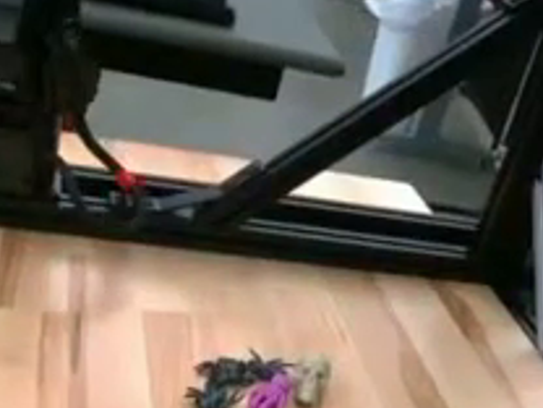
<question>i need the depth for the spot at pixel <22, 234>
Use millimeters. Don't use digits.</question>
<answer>Five hundred forty-eight millimetres.</answer>
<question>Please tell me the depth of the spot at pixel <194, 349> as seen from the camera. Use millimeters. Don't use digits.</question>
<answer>Four hundred seventy-eight millimetres.</answer>
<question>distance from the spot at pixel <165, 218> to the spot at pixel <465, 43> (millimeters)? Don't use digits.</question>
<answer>Two hundred twenty-eight millimetres.</answer>
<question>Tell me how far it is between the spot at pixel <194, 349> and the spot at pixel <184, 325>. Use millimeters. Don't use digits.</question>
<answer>Twenty-four millimetres.</answer>
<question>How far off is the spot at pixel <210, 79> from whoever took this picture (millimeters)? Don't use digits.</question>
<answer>Eight hundred eighty-seven millimetres.</answer>
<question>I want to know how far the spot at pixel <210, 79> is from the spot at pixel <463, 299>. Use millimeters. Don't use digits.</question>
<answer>Three hundred ninety millimetres.</answer>
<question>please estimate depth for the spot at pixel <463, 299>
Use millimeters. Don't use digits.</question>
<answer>Six hundred eighteen millimetres.</answer>
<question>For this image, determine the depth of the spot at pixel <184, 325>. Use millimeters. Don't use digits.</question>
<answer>Four hundred ninety-nine millimetres.</answer>
